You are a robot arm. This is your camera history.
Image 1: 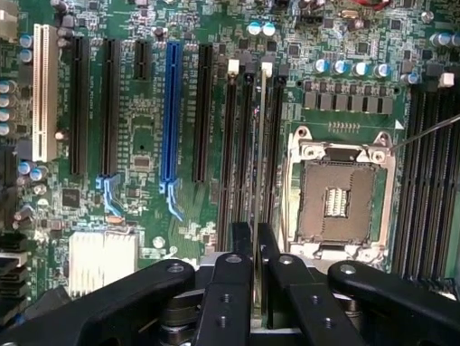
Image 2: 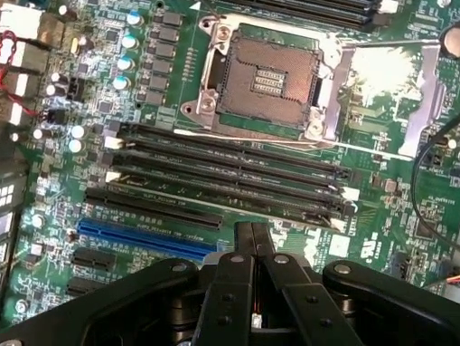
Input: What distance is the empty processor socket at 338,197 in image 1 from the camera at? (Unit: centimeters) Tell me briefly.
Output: 24.4 cm from the camera.
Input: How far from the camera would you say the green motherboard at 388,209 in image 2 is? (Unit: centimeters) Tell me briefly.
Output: Looks like 23.0 cm.
